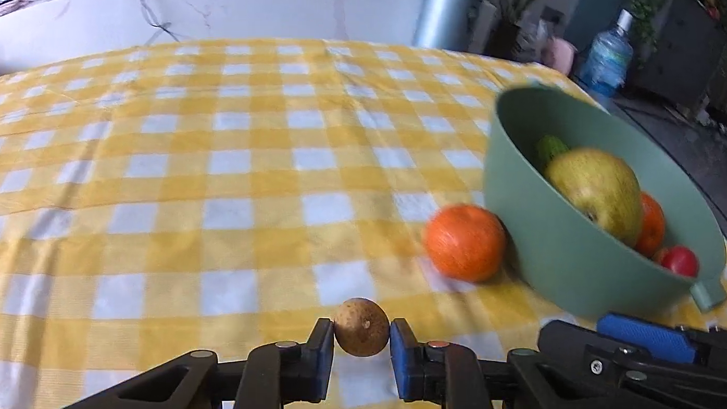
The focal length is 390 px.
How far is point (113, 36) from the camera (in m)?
1.188
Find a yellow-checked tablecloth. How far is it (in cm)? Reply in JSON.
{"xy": [182, 179], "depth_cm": 24.0}
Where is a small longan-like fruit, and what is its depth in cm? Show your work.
Pixel: (362, 327)
Edges: (360, 298), (360, 357)
Span in pixels = 357 − 298 = 59 px
Physical span ≈ 2.3 cm
Distance from the camera = focal length × physical span / span in pixels = 390 × 2.3 / 59 = 15.2 cm
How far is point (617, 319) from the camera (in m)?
0.163
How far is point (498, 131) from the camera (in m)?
0.200
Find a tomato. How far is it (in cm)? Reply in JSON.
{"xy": [679, 261], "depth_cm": 18.9}
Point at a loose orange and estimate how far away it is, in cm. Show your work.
Pixel: (464, 243)
Edges: (422, 233), (506, 251)
Span in pixels = √((506 − 422)² + (251 − 233)²) = 86 px
Physical span ≈ 4.8 cm
Distance from the camera = focal length × physical span / span in pixels = 390 × 4.8 / 86 = 21.8 cm
